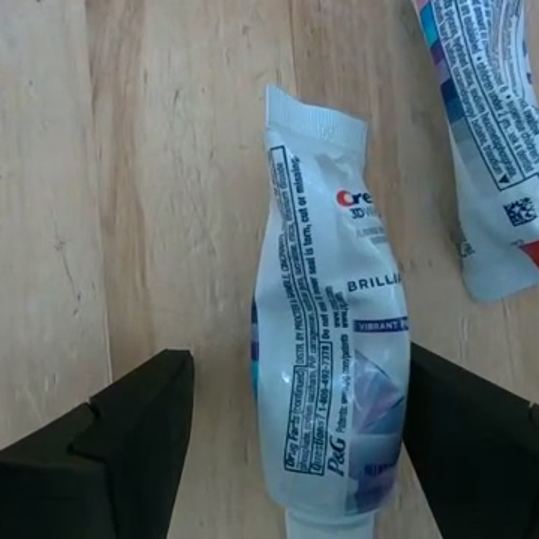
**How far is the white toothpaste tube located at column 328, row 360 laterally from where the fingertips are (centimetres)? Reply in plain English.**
Centering the tool tip on the white toothpaste tube calls for a sideways translation of 0.5 cm right.

